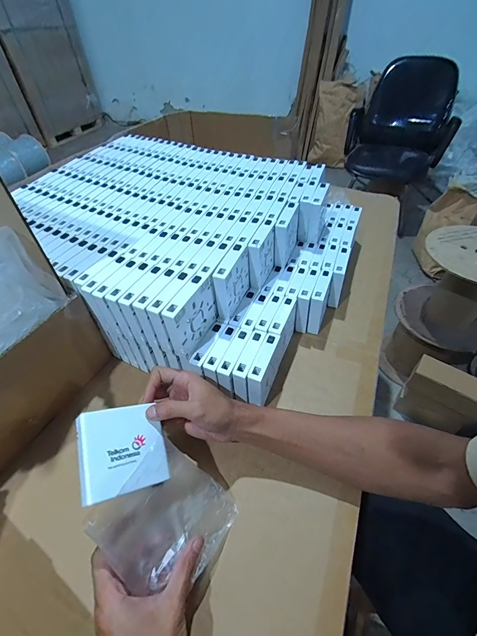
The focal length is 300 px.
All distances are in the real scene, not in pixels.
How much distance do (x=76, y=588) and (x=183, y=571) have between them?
130 mm

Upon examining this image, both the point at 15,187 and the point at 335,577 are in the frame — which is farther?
the point at 15,187

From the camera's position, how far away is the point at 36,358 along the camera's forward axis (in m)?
0.400

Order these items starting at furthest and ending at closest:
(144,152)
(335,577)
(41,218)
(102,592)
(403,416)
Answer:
(403,416) → (144,152) → (41,218) → (335,577) → (102,592)

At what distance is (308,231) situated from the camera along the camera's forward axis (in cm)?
59.3

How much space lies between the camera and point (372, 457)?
343 millimetres

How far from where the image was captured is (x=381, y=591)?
0.427m

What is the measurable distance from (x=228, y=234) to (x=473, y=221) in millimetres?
1679

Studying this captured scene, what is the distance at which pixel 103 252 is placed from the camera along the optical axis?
1.507 ft

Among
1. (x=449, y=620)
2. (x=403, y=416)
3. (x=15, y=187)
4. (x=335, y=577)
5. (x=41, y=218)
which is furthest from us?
(x=403, y=416)

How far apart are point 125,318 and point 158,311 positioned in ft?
0.221

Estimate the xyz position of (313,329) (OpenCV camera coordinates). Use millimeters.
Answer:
(136, 20, 548)

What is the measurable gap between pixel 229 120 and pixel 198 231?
738 millimetres

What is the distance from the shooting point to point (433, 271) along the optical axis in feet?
5.533

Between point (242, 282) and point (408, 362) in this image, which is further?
point (408, 362)

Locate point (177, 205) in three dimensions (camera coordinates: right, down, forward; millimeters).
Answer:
(-115, -209, 561)

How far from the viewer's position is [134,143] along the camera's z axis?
783 millimetres

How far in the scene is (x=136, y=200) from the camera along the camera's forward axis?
0.584m

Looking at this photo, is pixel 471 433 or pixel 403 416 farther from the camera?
pixel 403 416

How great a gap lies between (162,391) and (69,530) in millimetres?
195

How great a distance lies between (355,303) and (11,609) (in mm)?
642

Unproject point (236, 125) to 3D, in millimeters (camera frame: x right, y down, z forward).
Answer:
(-7, -654, 1023)

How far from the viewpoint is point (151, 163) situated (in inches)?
27.32
